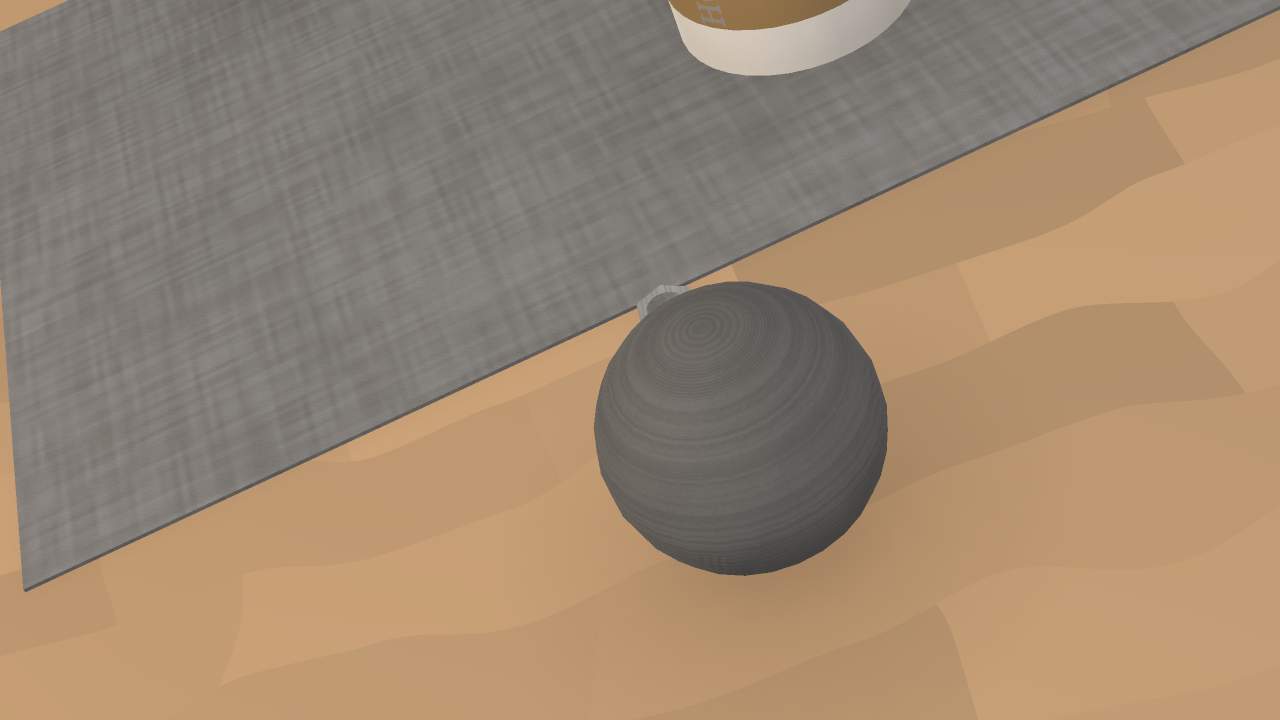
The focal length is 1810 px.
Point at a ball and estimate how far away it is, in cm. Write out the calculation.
Pixel: (741, 428)
Endpoints: (676, 296), (807, 558)
Size in pixels = sqrt((807 - 676)^2 + (558 - 296)^2) = 293 px
Real size: about 5.5 cm
Depth = focal length * real size / size in pixels = 1810 * 5.5 / 293 = 34.0 cm
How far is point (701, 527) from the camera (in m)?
0.330
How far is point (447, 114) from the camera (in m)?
0.503
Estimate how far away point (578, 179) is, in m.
0.465
